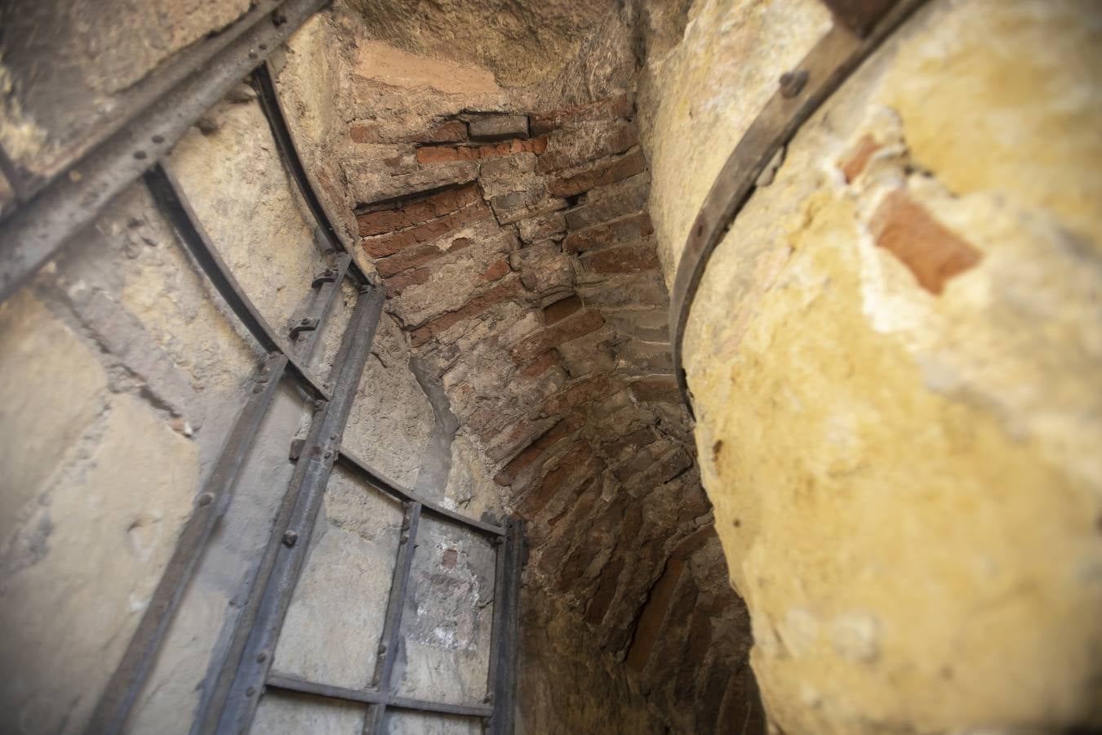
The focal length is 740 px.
distance camera the iron bar at (x=219, y=270)
In millimetres, please. Roughly is fine. Number only.
=> 1066
distance camera the red brick at (x=479, y=151)
In millimetres, please. Roughly is fine. Number only.
=> 1486
distance camera pixel (x=1027, y=423)
In millimetres, please. Roughly is fine. Number only.
=> 580
distance camera pixel (x=580, y=483)
In millimetres, please. Roughly is fine. Number only.
=> 1812
distance camera pixel (x=1069, y=480)
In millimetres, please. Roughly is fine. Number only.
=> 558
